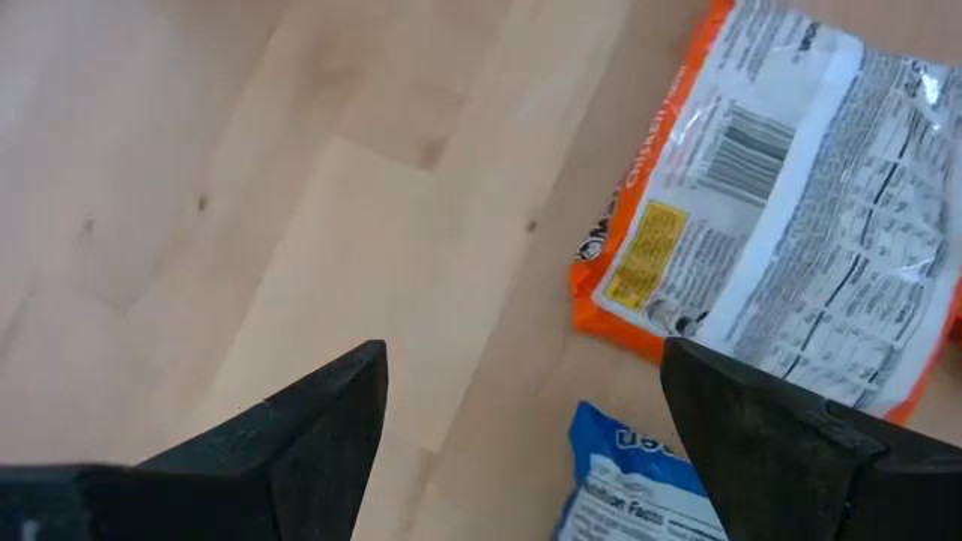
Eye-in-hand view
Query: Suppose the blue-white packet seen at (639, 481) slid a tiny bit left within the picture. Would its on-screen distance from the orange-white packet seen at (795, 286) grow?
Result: yes
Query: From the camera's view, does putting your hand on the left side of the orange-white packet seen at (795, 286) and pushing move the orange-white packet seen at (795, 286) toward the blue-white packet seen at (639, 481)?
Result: no
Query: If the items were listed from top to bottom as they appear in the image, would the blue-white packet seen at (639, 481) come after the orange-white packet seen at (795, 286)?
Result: yes
